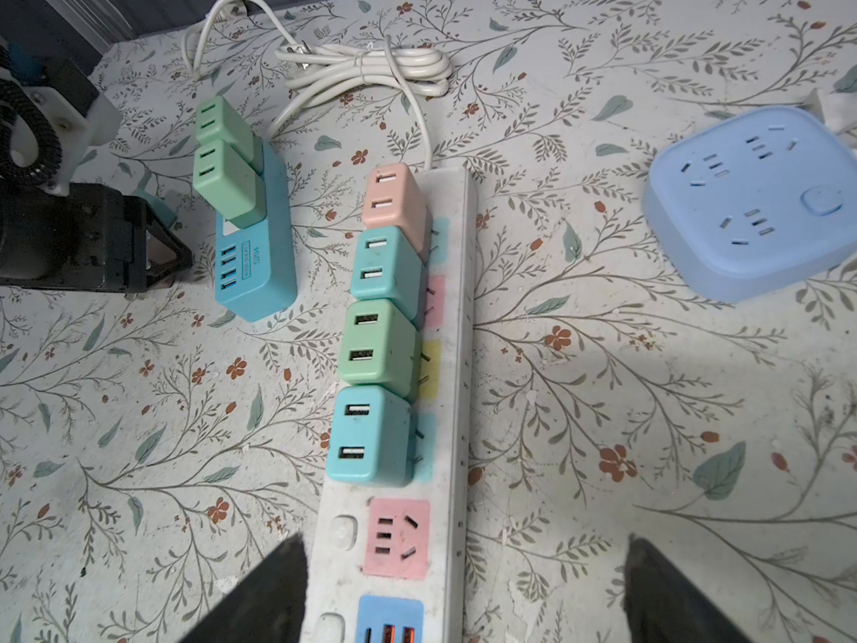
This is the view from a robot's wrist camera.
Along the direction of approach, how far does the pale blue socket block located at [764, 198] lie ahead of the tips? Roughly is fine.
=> 16 cm
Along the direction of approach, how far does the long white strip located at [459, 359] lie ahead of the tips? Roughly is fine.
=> 13 cm
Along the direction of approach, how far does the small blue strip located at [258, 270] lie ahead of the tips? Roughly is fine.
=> 22 cm
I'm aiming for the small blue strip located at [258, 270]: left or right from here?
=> left
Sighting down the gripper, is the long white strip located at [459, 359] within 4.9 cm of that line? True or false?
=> true
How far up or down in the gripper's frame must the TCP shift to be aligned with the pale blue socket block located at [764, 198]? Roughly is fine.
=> up: 6 cm
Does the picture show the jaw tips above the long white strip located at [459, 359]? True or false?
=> false
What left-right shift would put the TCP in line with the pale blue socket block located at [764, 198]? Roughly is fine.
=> right: 17 cm
